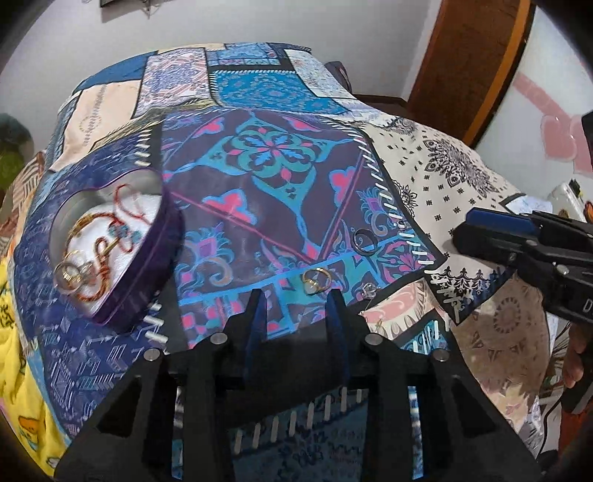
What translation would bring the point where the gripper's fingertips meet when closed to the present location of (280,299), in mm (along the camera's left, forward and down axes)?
(10, 0, 1)

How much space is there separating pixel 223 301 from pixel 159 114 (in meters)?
0.255

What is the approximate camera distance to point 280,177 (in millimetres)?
165

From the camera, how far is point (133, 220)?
11.5cm

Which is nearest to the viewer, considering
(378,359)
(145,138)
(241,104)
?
(378,359)

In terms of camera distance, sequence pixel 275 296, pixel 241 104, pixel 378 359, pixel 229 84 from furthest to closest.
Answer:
pixel 229 84
pixel 241 104
pixel 275 296
pixel 378 359

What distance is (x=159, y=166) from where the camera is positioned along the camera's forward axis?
15.4 centimetres

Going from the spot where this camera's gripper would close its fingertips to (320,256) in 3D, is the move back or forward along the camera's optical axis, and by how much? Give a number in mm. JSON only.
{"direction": "forward", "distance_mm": 25}

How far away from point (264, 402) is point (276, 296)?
0.205ft

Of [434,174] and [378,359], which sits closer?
[378,359]

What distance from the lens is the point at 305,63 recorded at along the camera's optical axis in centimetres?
51.3

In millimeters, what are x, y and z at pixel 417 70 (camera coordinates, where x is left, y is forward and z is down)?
(-1061, 1392, -1496)

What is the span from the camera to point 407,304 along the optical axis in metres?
0.136

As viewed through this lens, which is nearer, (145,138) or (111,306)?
(111,306)

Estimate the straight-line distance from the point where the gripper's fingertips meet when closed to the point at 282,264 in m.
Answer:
0.025

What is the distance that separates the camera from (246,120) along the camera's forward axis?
19.7 centimetres

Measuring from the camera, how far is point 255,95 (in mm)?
393

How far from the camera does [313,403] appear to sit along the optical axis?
0.319 ft

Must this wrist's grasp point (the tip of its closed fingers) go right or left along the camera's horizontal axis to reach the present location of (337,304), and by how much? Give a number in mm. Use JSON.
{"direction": "right", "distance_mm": 19}

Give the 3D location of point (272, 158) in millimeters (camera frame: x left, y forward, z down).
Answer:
(19, 169, -63)

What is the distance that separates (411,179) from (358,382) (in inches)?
8.19

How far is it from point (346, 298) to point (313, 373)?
0.053 meters

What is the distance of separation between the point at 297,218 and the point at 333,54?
1.638m

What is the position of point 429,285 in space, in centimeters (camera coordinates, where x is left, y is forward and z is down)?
(-10.4, 15.6, 3.7)

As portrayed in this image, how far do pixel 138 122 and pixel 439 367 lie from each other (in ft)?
1.219

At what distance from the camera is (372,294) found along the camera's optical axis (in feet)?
0.467

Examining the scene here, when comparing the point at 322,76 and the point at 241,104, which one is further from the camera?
the point at 322,76
